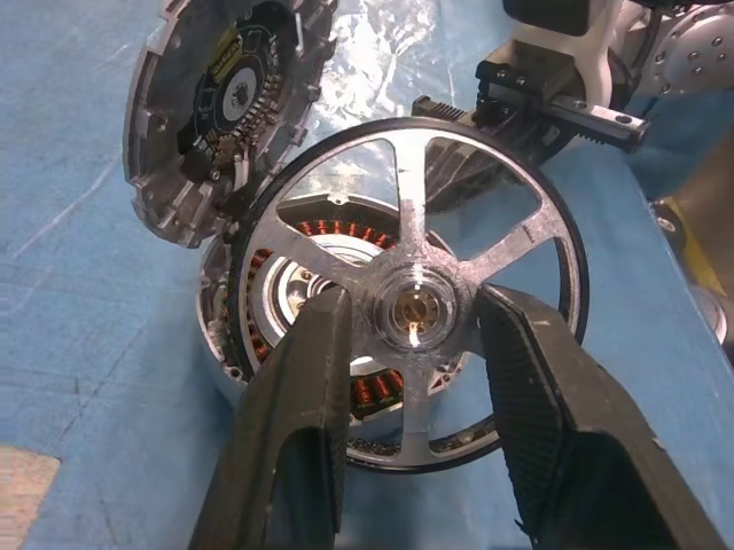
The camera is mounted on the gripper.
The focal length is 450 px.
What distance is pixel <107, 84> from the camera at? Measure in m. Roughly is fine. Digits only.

0.24

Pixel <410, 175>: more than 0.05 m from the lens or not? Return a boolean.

True

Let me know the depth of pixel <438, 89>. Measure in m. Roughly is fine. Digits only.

0.31

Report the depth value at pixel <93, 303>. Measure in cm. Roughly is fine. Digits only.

16

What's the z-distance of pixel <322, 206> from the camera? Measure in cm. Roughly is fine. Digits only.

15

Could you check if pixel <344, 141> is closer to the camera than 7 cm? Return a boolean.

False

